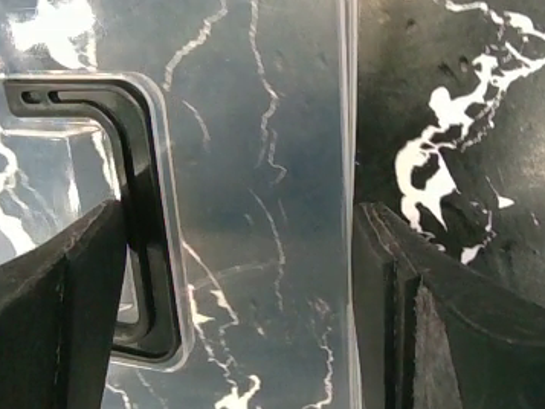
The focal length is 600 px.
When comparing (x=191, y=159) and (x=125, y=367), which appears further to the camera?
(x=125, y=367)

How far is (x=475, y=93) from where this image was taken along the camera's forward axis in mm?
160

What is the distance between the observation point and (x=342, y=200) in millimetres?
182

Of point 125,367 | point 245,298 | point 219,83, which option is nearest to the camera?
point 219,83

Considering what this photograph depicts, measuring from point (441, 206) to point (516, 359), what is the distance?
0.400 ft

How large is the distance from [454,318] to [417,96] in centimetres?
10.0

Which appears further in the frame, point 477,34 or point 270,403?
point 270,403

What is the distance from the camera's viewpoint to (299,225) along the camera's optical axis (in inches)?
7.44

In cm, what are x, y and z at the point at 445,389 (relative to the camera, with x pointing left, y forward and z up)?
(-2.1, 7.6, -2.3)

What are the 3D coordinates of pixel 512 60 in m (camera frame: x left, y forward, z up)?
(-0.063, 0.154, 0.038)

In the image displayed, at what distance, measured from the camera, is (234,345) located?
0.212m

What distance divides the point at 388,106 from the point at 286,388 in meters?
0.104

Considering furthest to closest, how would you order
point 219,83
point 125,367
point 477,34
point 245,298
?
point 125,367
point 245,298
point 219,83
point 477,34

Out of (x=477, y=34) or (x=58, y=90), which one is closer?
(x=477, y=34)

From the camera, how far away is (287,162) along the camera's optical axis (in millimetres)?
183

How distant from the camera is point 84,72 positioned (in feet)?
0.639

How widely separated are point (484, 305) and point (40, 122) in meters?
0.170

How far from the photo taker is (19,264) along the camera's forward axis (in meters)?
0.100

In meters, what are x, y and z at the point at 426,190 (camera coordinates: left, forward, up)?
(-0.044, 0.173, 0.004)

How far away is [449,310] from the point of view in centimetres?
8.0

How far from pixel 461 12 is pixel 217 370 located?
0.144 m

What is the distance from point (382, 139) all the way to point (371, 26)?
0.032 meters

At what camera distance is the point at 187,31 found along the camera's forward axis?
7.05 inches
